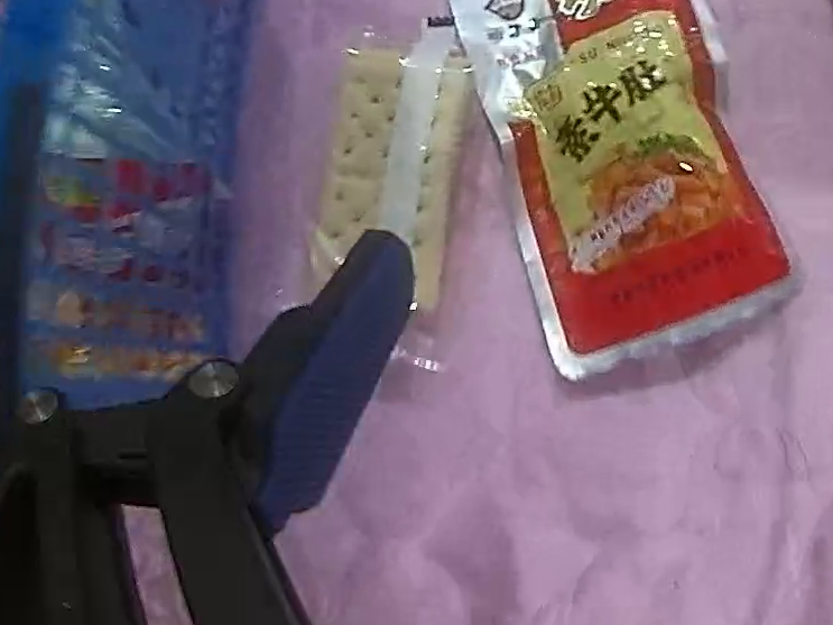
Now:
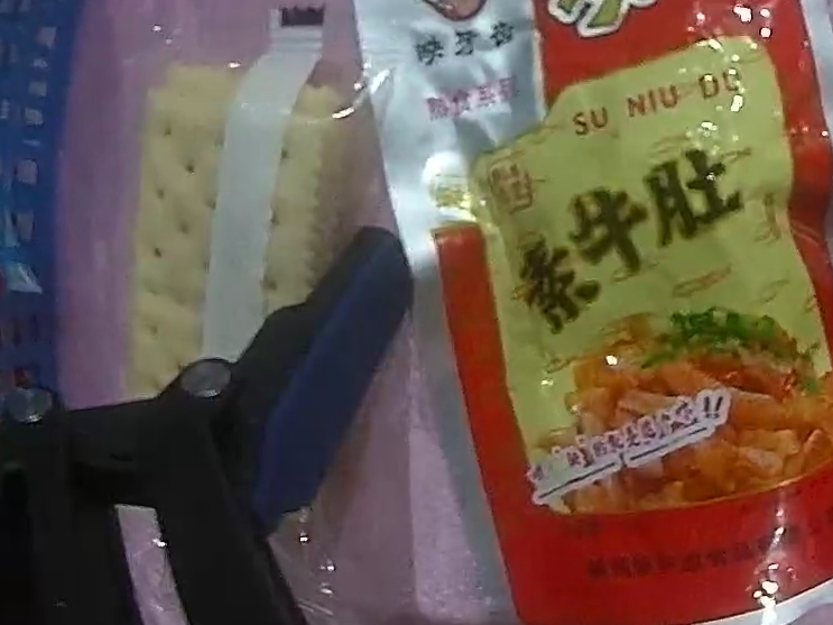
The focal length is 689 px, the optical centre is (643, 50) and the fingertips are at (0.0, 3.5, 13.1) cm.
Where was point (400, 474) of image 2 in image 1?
[489, 278]
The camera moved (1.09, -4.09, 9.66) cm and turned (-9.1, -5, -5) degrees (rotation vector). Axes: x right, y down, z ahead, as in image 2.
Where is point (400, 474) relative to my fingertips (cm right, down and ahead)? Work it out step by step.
In image 1: (489, 278)
Lens distortion: too large to triangulate
Depth by eye ≈ 9.1 cm
Right of the camera ≈ -3.9 cm
Down from the camera ≈ 6.8 cm
From the fingertips = (right, down, depth) − fingertips = (-3.9, 6.8, 9.1) − (0.0, 3.5, 13.1) = (-3.9, 3.3, -4.0) cm
Between the fingers? no
